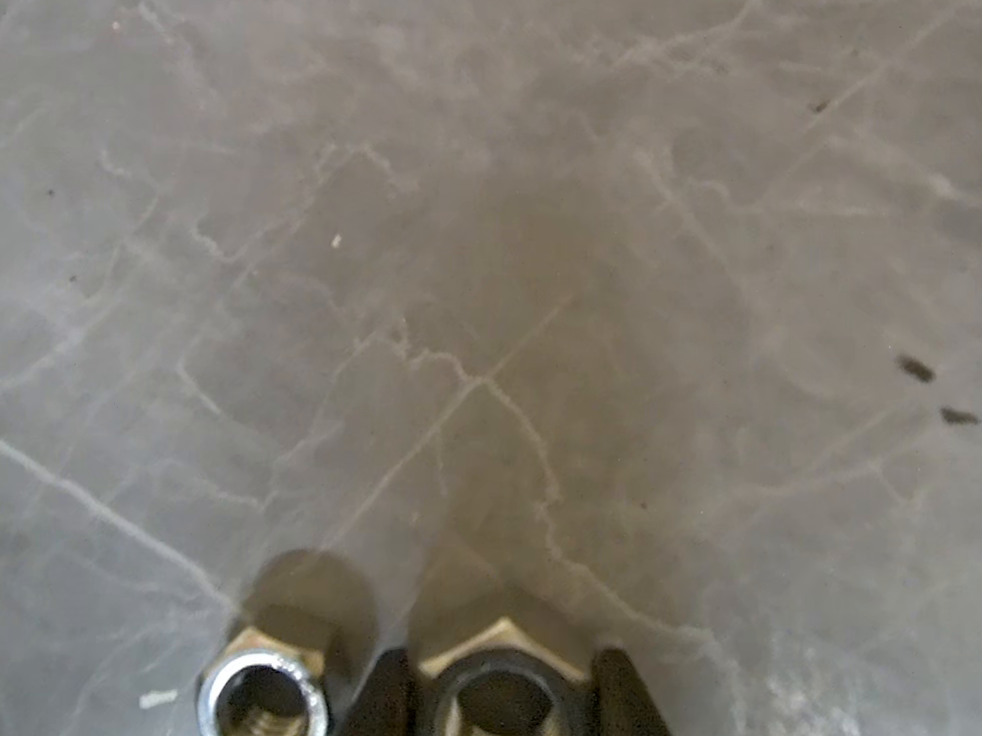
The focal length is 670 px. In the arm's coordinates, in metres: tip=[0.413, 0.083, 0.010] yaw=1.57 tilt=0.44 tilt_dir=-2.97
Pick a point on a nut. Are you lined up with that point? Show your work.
Nut: at (262, 687)
Going straight down, the gripper lands at: (489, 674)
Offset right in the picture ≈ -0.034 m
Offset up in the picture ≈ -0.003 m
Picture right, in the arm's axes = (cos(yaw), sin(yaw)) = (cos(1.57), sin(1.57)) = (0.001, 1.000)
Picture up, in the arm's axes = (-sin(yaw), cos(yaw)) = (-1.000, 0.001)
Move = offset right × picture right + offset up × picture up = -0.034 × (0.001, 1.000) + (-0.003) × (-1.000, 0.001) = (0.003, -0.034) m
New position = tip + move = (0.413, 0.083) + (0.003, -0.034) = (0.416, 0.049) m
Distance to move = √(0.003² + (-0.034)²) = 0.034 m
Lined up (within 0.02 m)? 0.034 ≥ 0.02, so no
